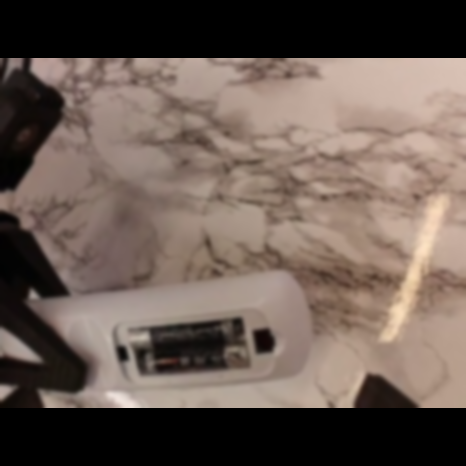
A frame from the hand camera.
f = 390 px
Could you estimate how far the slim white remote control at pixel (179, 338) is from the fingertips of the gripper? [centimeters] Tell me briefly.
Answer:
That's about 4.8 centimetres.
